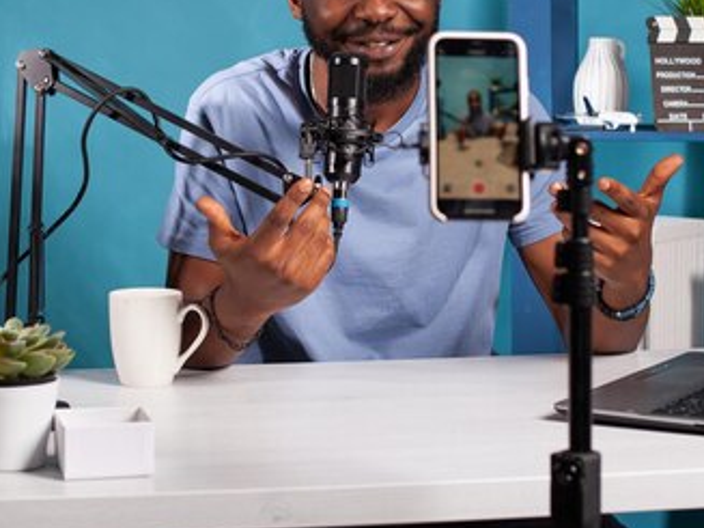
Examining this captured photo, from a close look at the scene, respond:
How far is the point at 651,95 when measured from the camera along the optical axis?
3434 millimetres

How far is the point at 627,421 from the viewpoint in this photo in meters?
1.83

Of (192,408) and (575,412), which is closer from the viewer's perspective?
(575,412)

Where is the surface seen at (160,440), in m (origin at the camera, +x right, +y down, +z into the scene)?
(-0.19, 0.18, 1.78)

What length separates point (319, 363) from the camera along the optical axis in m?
2.27

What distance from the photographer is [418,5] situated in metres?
2.54

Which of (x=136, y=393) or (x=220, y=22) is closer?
(x=136, y=393)

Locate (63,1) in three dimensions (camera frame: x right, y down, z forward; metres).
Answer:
(-0.53, -0.48, 3.18)

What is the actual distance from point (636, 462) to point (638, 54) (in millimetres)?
1897

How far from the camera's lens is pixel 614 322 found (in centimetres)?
226

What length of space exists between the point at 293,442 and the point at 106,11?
1628mm

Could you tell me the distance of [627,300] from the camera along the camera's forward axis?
2.21 meters

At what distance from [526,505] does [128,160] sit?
180 cm

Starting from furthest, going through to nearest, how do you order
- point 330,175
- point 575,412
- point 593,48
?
1. point 593,48
2. point 330,175
3. point 575,412

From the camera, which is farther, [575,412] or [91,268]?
[91,268]

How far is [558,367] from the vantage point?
220cm

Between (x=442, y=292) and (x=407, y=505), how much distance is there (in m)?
0.99

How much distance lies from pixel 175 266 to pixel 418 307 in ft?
1.20

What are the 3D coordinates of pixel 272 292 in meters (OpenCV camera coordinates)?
(-0.09, 0.03, 2.01)

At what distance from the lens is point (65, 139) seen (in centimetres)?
323

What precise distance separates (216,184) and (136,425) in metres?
0.88

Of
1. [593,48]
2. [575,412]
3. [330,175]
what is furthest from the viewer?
[593,48]

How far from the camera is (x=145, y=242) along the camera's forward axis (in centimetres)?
330
